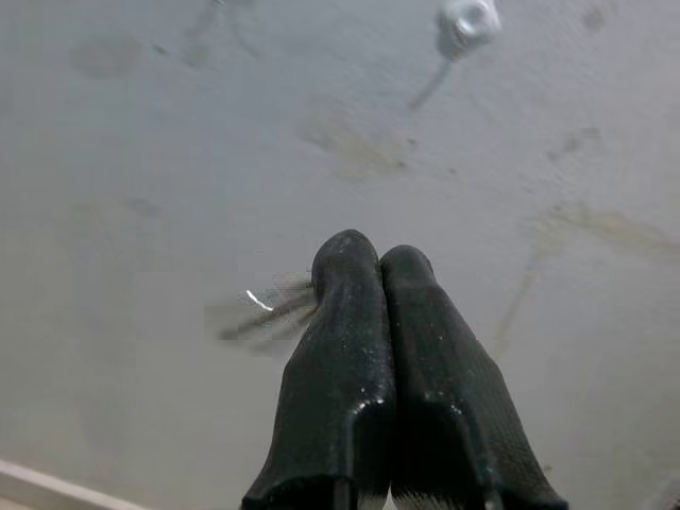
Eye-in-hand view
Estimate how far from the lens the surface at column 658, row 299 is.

49.0 cm

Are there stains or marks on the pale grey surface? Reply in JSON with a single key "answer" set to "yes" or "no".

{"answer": "yes"}

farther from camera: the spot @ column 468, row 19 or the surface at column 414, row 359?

the spot @ column 468, row 19

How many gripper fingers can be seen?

Two gripper fingers

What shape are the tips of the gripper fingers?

The tips of the gripper fingers are rounded.

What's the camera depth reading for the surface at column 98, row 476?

81.3 cm

